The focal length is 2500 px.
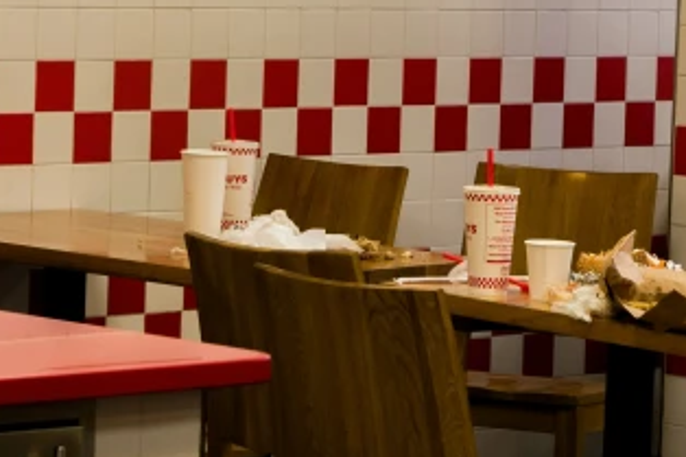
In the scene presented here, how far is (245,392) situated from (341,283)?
31 cm

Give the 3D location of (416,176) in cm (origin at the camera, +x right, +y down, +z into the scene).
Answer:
(19, -14, 647)

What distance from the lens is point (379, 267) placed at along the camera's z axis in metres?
4.91

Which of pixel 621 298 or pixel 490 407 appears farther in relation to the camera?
pixel 490 407

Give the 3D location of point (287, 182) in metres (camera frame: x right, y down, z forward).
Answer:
(-0.13, -0.11, 5.74)

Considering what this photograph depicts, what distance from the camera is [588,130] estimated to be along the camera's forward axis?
270 inches

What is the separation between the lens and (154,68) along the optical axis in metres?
5.90

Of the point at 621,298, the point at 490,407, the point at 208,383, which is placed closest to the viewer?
the point at 208,383

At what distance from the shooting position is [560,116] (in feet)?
22.2

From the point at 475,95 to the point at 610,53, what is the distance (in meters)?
0.49

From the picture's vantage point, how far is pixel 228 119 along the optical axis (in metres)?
5.58

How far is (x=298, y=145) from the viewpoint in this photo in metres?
6.22

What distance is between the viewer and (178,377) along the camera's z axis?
3.04m

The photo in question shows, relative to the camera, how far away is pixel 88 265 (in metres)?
4.98

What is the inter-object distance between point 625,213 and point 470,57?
3.73ft

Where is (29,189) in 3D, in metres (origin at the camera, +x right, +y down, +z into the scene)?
(-0.72, -0.09, 5.75)

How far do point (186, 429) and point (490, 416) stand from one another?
2.48 meters

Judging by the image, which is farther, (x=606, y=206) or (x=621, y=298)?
(x=606, y=206)

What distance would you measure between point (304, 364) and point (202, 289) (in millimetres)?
324

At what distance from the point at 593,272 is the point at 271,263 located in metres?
0.69

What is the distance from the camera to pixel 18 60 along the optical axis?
5670 millimetres

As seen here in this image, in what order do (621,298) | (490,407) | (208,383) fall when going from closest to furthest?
(208,383)
(621,298)
(490,407)
